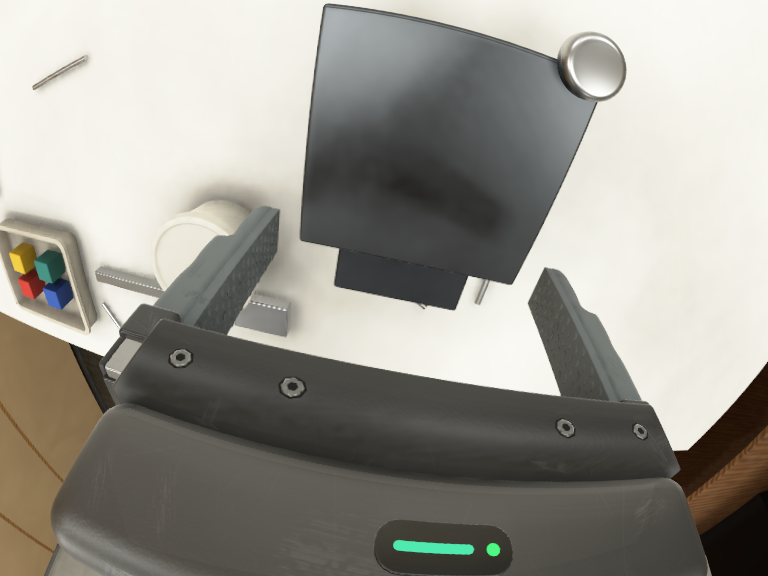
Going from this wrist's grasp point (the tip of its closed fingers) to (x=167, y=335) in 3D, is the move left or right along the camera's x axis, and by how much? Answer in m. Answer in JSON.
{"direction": "left", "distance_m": 0.052}

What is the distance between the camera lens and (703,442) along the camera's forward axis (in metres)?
1.425

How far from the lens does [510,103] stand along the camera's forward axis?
13.6 cm

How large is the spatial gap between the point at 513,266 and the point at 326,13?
0.497 ft

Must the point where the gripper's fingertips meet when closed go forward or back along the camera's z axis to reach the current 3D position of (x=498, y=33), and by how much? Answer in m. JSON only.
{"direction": "forward", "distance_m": 0.055}

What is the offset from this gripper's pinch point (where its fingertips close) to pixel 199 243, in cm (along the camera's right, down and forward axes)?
(-14.8, -2.0, 10.2)

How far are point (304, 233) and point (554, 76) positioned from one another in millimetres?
141

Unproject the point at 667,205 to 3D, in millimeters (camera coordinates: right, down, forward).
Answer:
(249, -72, 259)

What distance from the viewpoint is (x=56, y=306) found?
0.340 m

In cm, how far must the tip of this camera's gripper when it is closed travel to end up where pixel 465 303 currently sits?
19.2

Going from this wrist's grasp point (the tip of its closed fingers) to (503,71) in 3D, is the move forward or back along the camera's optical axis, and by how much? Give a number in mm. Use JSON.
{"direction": "back", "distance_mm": 24}

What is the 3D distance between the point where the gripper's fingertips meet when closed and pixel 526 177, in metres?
0.066

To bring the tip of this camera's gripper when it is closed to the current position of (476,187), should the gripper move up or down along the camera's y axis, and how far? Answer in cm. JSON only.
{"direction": "up", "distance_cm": 3.4}

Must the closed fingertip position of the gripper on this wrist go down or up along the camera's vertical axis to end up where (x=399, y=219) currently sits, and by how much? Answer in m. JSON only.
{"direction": "up", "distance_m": 0.021}

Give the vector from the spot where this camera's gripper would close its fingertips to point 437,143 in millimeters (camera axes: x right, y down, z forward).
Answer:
(12, -50, 1)

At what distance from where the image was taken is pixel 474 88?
0.134 meters

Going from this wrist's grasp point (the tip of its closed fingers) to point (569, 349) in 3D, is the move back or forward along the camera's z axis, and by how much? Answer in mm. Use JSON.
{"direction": "back", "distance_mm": 35}

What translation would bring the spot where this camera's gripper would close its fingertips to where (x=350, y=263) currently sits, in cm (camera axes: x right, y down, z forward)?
(-3.2, -0.2, 7.2)

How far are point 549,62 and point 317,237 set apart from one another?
0.139 m

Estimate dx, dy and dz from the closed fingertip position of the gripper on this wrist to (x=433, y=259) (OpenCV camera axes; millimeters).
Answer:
(14, -2, 43)
